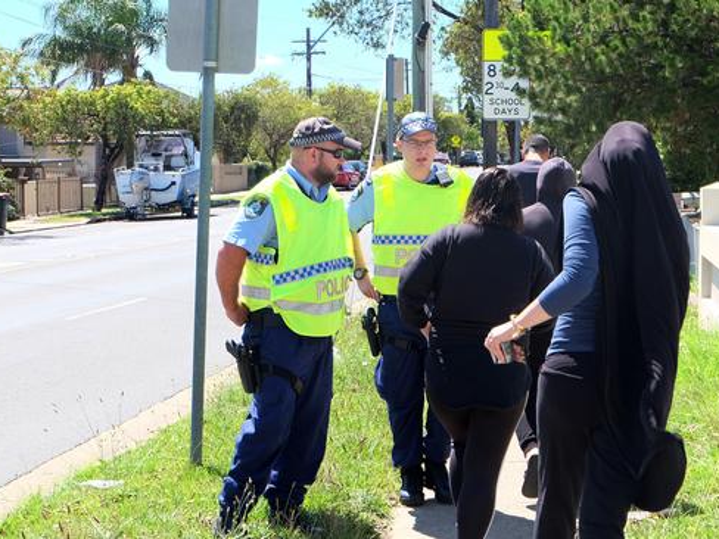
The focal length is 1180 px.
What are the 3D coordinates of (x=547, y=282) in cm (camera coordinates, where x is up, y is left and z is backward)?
(-5, -81, -505)

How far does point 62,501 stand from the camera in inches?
230

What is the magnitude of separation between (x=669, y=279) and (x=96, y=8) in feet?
158

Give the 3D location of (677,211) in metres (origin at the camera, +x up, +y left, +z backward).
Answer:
(0.19, -1.06, -3.91)

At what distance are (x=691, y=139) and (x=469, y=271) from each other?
14673 mm

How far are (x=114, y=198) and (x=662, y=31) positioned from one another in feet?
120

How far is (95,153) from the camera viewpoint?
192ft

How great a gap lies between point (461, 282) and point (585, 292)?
91cm

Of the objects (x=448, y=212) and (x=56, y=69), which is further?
(x=56, y=69)

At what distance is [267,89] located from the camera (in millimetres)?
68852

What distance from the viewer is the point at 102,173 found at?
45.0 metres

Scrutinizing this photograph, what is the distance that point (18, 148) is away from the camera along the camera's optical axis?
60507mm

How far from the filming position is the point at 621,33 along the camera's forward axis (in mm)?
16503

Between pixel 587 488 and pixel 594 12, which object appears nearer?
pixel 587 488

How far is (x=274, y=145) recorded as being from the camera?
6978 centimetres

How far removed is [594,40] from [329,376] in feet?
39.7

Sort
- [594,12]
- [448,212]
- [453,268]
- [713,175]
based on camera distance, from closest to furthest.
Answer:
[453,268], [448,212], [594,12], [713,175]

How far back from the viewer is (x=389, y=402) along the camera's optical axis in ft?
19.9

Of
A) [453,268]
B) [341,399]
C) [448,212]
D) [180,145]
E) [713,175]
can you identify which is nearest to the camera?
[453,268]

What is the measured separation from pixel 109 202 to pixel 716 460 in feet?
148

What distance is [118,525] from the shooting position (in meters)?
5.25

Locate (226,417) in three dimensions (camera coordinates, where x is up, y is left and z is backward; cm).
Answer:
(-96, 87, -770)

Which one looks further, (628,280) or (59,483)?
(59,483)
